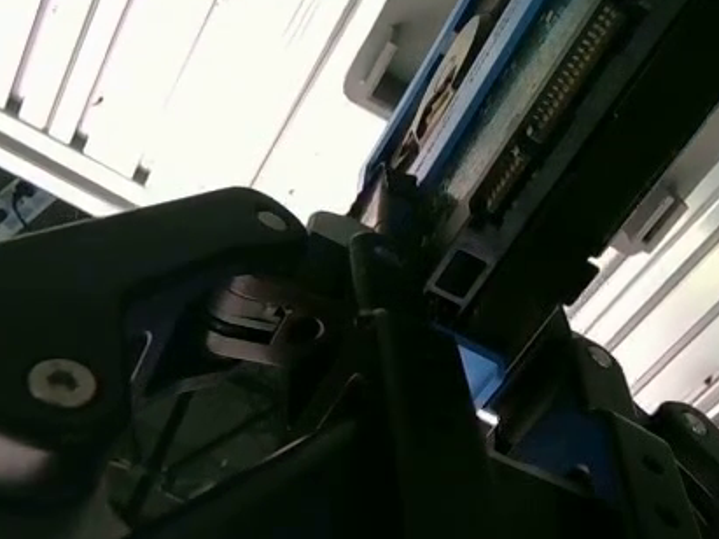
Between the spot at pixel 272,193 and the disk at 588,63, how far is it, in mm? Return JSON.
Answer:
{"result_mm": 342}
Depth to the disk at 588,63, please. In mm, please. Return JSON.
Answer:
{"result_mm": 104}
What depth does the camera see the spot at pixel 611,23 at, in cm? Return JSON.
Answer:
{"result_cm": 10.1}
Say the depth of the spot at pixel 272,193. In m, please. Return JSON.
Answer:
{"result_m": 0.435}
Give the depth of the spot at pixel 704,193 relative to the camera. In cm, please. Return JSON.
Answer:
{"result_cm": 40.6}
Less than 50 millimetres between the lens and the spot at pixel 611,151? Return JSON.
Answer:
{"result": false}
